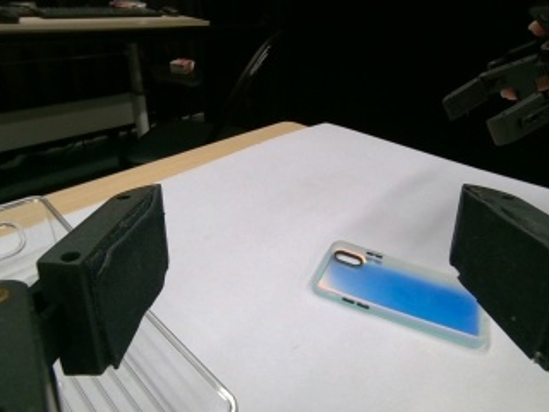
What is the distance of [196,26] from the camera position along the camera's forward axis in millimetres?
1269

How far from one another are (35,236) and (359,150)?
0.48 meters

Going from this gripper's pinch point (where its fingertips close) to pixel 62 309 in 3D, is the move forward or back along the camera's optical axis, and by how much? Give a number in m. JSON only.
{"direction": "back", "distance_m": 0.041}

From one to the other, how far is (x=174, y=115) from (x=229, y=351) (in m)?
2.30

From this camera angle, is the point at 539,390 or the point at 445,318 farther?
the point at 445,318

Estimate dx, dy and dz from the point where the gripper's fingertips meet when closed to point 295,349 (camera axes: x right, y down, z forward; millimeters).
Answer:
(3, 101, 165)

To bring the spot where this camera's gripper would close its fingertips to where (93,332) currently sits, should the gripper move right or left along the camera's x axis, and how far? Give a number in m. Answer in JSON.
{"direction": "left", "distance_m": 0.049}

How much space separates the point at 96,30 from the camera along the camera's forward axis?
1.02 metres

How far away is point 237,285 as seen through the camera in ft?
1.10

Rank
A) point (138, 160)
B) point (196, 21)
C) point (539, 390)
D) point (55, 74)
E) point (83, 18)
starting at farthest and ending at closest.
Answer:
point (55, 74) → point (196, 21) → point (83, 18) → point (138, 160) → point (539, 390)

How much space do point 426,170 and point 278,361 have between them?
1.400 ft

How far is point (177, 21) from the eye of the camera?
130.8cm

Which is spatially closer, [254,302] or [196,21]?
[254,302]

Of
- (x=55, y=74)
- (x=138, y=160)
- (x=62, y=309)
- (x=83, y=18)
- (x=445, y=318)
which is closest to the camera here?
(x=62, y=309)

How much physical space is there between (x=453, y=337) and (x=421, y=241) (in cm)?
13.7

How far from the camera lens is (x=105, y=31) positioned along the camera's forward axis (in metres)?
1.04

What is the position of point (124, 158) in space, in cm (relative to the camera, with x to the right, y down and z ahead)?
(-43.3, -13.7, 108.1)

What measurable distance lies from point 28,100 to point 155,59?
68.9cm

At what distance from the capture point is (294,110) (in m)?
1.53

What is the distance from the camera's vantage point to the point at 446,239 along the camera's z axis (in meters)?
0.41

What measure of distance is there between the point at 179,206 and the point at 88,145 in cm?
195.1

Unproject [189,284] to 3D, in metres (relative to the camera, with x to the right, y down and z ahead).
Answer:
(-0.075, 0.070, 0.333)

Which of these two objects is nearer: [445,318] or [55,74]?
[445,318]

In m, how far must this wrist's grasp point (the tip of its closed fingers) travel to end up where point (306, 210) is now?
0.34

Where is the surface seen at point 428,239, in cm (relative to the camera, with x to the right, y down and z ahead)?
(17.2, 3.7, 41.1)

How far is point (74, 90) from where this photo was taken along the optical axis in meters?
1.88

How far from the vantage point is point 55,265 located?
6.8 centimetres
